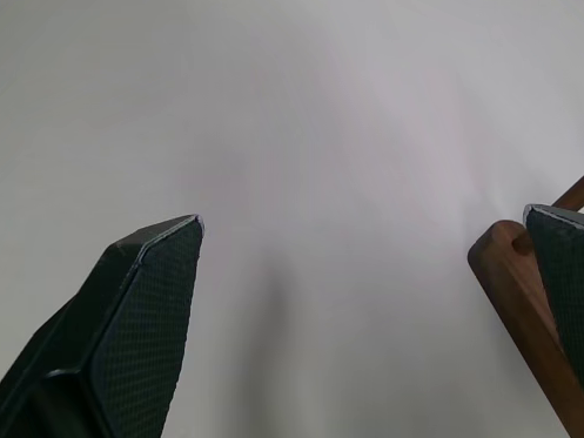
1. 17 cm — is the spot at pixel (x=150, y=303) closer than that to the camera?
Yes
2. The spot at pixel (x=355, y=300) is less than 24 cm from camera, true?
Yes
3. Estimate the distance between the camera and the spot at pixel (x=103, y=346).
6.3 cm
